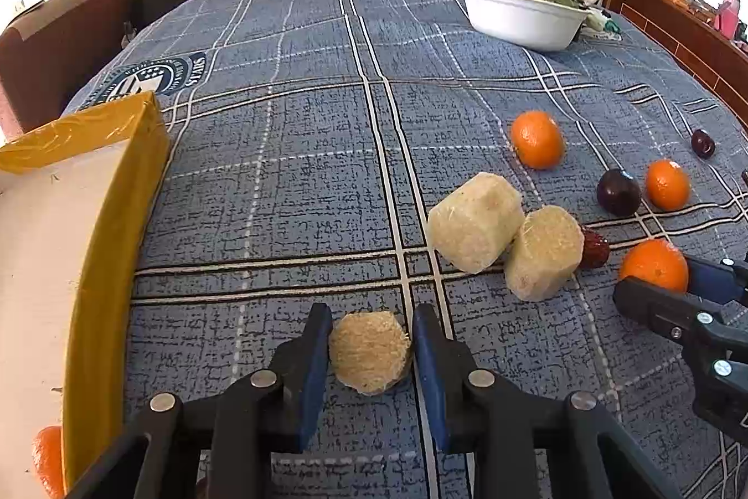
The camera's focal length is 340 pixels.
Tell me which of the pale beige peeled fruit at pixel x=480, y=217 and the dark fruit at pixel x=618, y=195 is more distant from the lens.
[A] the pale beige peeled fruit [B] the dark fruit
[B] the dark fruit
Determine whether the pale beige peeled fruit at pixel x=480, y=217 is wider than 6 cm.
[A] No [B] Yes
[A] No
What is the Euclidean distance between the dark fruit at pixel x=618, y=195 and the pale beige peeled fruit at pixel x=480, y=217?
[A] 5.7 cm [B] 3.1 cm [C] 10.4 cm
[C] 10.4 cm
